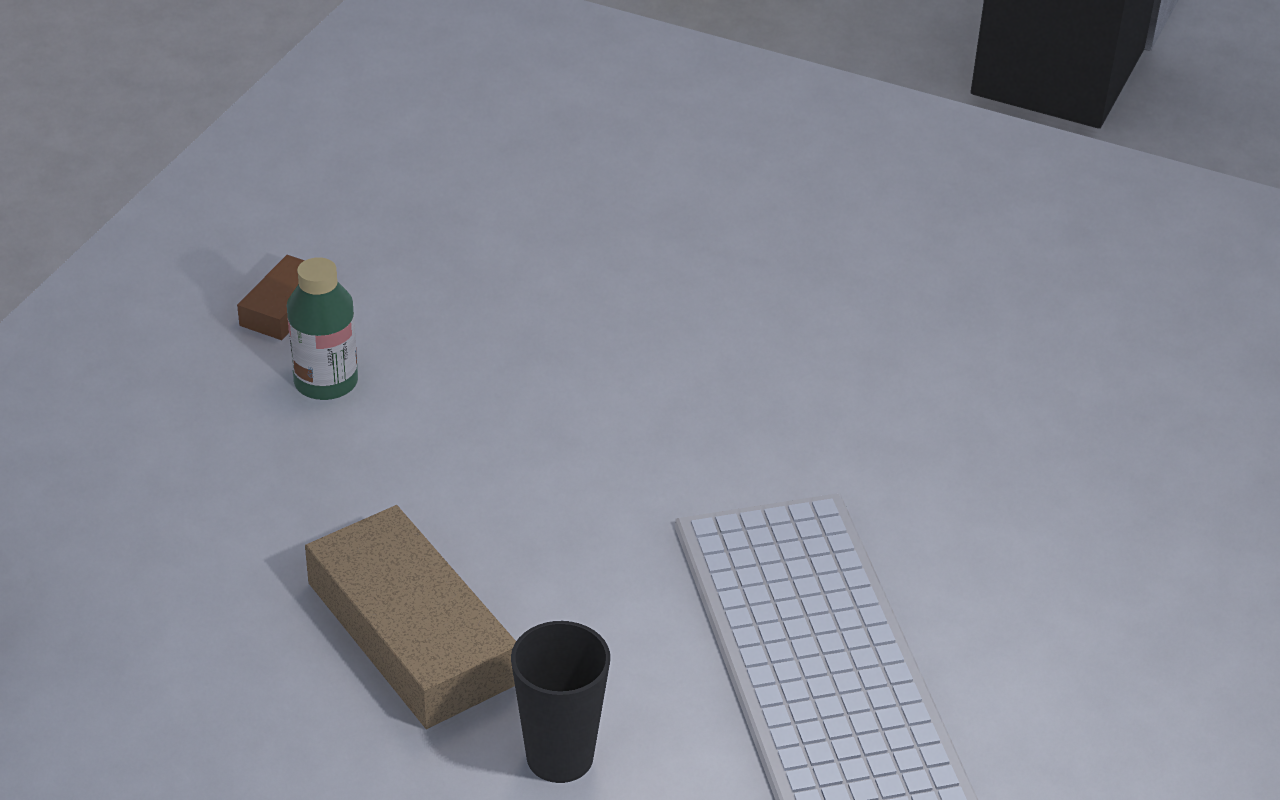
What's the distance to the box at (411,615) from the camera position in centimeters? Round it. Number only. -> 163
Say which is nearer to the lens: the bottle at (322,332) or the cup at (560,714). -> cup
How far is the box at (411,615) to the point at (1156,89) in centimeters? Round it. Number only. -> 207
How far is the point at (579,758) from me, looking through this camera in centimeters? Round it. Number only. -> 156
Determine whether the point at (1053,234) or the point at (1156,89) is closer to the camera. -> point at (1053,234)
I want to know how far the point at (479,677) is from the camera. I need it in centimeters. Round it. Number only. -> 161
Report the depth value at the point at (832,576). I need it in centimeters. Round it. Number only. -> 171
